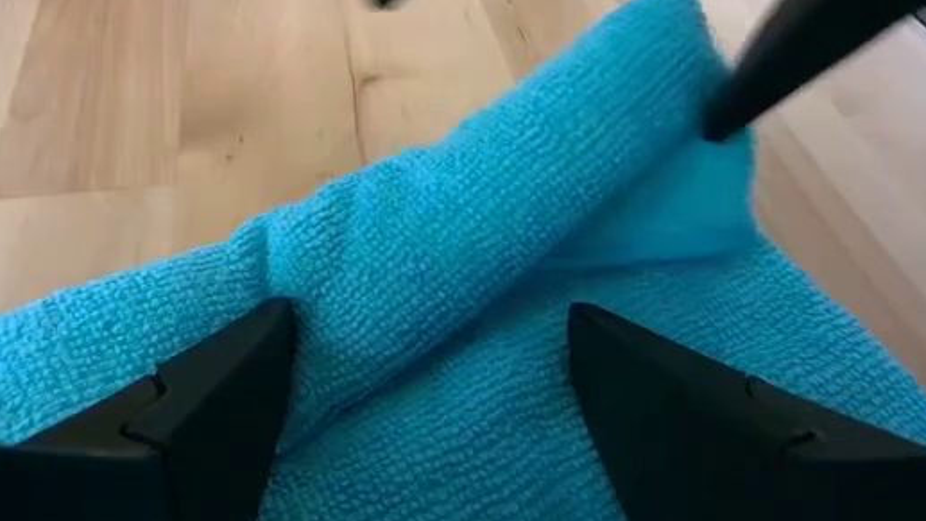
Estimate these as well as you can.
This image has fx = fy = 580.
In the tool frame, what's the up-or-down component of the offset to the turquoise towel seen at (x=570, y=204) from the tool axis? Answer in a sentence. Moving 0.023 meters up aligns it.
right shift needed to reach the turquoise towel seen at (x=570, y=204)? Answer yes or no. Yes.
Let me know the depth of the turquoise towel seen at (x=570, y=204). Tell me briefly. Maybe 0.105 meters.
